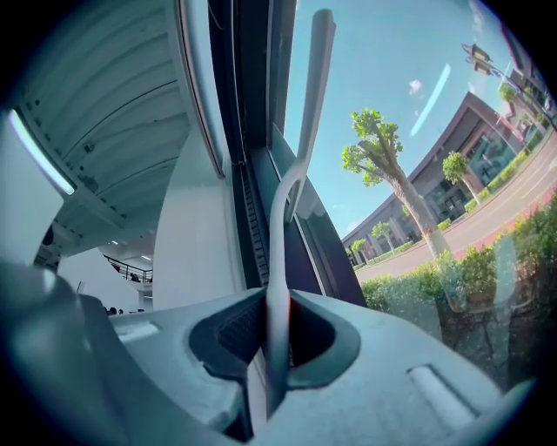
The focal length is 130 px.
**Question:** What distance separates pixel 172,231 from the camera? Roughly is fine.
**Answer:** About 11 inches.

**Question:** What's the distance to pixel 264,264 from the camera position? Roughly is fine.
**Answer:** Maybe 8 inches.

**Question:** Camera-to-pixel 179,246 range? Roughly is fine.
**Answer:** Approximately 10 inches.

**Question:** How far away from the viewer does pixel 167,201 sit? Roughly is fine.
**Answer:** Close to 13 inches.

**Question:** Report the depth value at pixel 170,153. Roughly is fine.
**Answer:** Roughly 39 inches.

**Question:** How far away from the viewer does pixel 181,241 sit? Roughly is fine.
**Answer:** I'd say 11 inches.

**Question:** Depth reading at pixel 226,188? Roughly is fine.
**Answer:** It's about 14 inches away.

